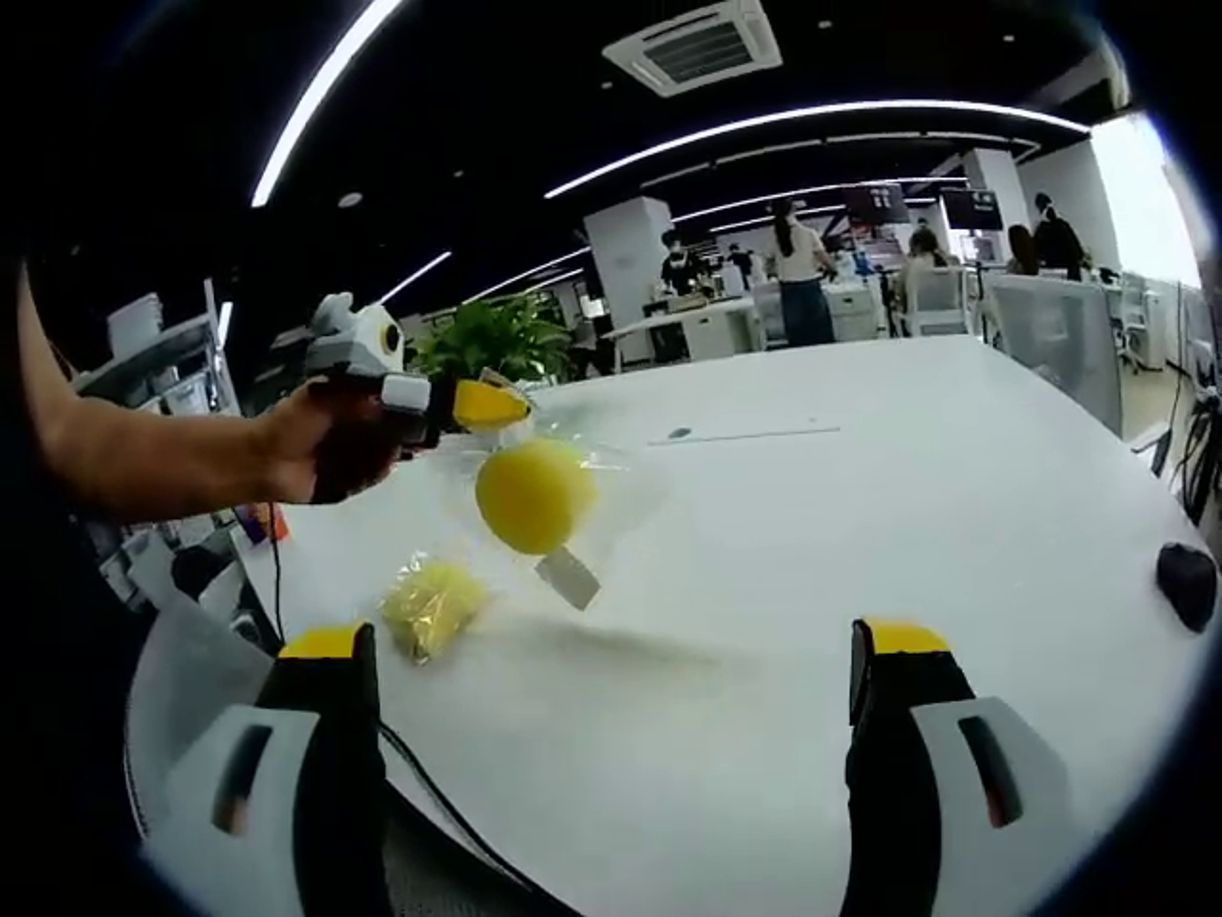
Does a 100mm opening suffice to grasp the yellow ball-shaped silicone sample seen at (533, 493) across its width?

Yes.

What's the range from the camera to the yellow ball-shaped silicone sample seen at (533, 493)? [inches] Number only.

9.9

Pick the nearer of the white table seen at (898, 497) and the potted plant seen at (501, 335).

white table

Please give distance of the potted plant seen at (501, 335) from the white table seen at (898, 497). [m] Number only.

0.773

